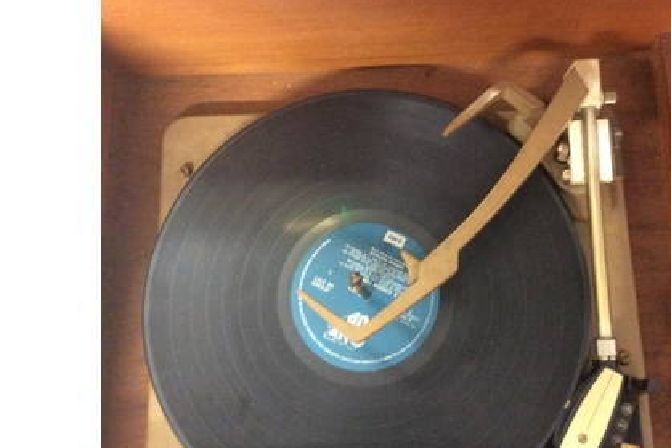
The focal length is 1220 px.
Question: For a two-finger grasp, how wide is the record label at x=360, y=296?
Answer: About 3.9 inches across.

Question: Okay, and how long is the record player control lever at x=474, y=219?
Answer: 9.7 inches, roughly.

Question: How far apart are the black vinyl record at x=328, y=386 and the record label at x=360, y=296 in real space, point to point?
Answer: Straight line: 2.8 inches.

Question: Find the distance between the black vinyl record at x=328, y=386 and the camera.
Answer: It's about 31.6 inches away.

